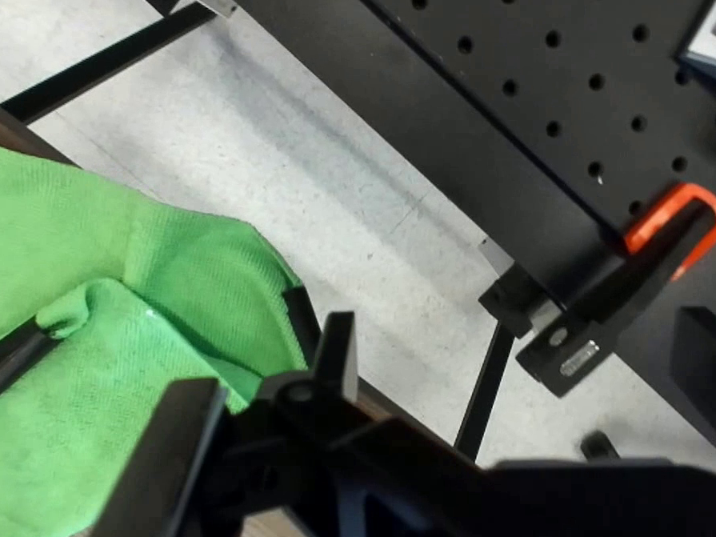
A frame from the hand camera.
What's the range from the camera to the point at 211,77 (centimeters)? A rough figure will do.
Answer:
92 cm
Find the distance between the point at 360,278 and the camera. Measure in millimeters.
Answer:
965 mm
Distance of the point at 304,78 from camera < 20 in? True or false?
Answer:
false
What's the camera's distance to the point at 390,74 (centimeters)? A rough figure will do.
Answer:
27 cm
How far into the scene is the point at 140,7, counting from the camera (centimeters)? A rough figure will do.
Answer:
91 cm
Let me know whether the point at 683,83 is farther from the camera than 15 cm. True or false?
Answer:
true
